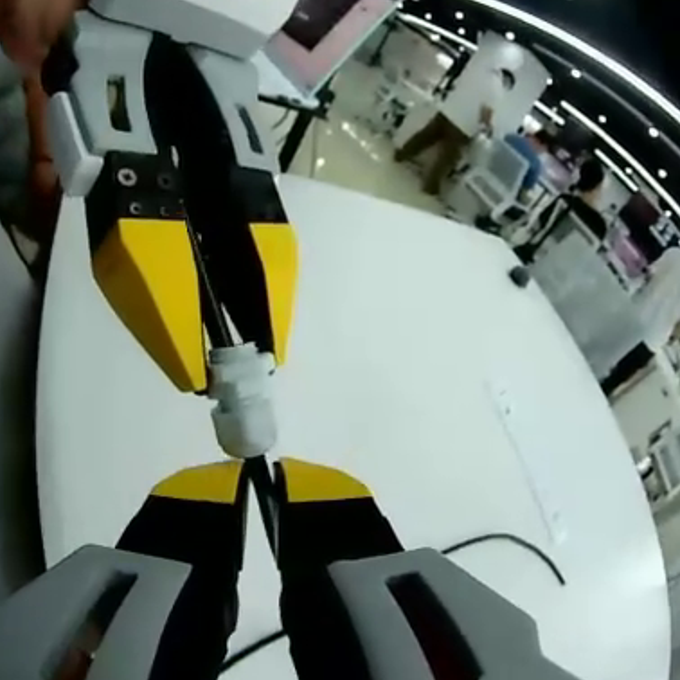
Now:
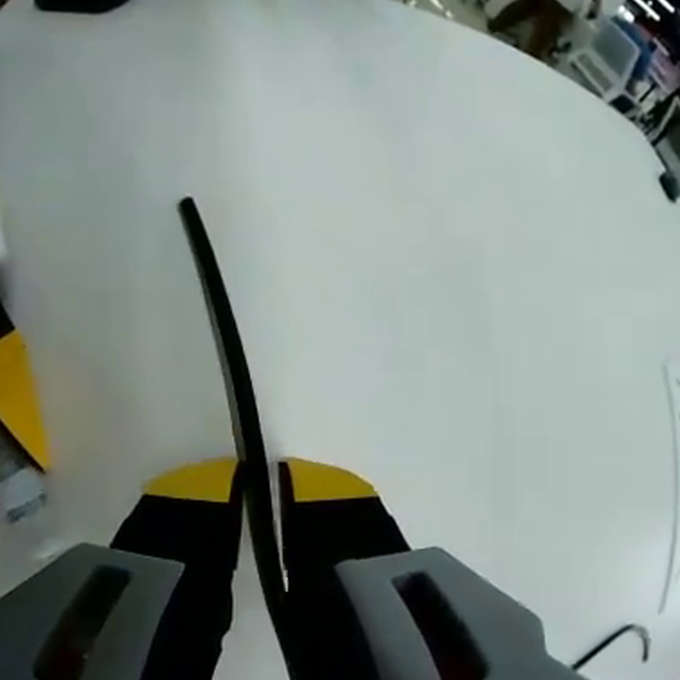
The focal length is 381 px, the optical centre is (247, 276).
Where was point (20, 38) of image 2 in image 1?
hidden
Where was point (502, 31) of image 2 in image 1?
[409, 160]
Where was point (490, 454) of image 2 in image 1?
[348, 394]
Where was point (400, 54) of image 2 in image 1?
[305, 220]
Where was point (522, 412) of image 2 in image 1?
[364, 381]
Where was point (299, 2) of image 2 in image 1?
hidden
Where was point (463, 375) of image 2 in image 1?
[330, 362]
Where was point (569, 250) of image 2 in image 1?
[396, 319]
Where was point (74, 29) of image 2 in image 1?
hidden
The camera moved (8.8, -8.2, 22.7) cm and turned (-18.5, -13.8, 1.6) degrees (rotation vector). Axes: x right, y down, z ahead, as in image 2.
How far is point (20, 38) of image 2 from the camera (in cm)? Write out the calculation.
Same point in image 1: hidden, so can't triangulate
Estimated depth ≈ 20.7 cm
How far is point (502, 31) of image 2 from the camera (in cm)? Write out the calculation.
Same point in image 1: (409, 160)
Lens distortion: too large to triangulate
Estimated depth ≈ 227.9 cm
